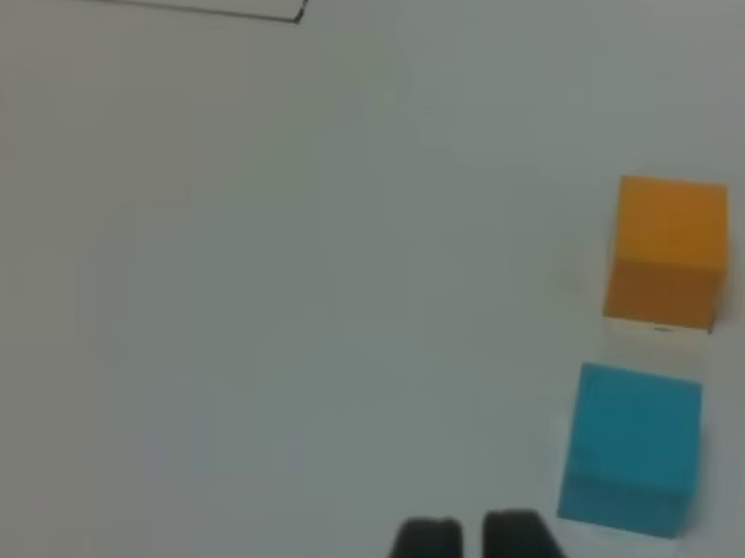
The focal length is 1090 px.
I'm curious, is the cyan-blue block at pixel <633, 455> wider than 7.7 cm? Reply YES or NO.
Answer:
NO
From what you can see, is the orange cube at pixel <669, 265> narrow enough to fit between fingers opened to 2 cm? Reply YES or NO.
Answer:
NO
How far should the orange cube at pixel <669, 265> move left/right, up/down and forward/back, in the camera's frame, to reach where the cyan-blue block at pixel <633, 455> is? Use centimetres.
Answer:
left 2.2; down 6.2; back 4.3
